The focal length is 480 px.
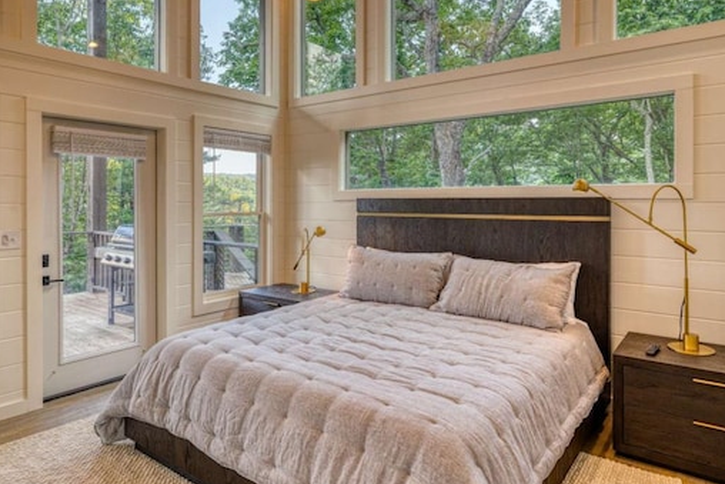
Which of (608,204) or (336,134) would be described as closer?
(608,204)

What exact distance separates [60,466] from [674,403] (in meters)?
3.18

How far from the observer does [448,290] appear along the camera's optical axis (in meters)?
3.36

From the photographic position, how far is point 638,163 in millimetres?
3089

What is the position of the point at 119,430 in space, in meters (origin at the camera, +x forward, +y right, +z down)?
(2.82, -1.37, 1.06)

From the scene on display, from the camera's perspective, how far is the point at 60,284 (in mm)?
3532

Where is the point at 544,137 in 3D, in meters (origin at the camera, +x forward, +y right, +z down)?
(3.46, 1.32, -0.76)

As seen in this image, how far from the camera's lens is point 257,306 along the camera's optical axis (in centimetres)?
440

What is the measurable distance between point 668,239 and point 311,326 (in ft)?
7.40

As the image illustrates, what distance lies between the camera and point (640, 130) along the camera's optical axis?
3084 mm

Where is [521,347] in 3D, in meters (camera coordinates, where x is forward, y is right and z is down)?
(2.49, 0.82, 0.54)

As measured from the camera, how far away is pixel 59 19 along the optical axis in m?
3.37

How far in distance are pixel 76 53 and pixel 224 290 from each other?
2270mm

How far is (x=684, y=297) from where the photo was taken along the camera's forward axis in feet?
9.12

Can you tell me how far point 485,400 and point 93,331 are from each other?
316cm

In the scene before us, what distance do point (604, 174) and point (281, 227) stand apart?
303cm

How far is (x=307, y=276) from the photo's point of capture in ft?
15.4

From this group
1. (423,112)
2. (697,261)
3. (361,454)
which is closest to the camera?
(361,454)

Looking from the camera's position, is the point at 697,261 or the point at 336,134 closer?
the point at 697,261

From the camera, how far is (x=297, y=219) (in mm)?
4910

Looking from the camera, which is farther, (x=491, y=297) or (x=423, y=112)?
(x=423, y=112)

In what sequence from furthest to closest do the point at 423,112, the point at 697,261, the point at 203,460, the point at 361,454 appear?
the point at 423,112 > the point at 697,261 > the point at 203,460 > the point at 361,454

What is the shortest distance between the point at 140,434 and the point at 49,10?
2.86 meters
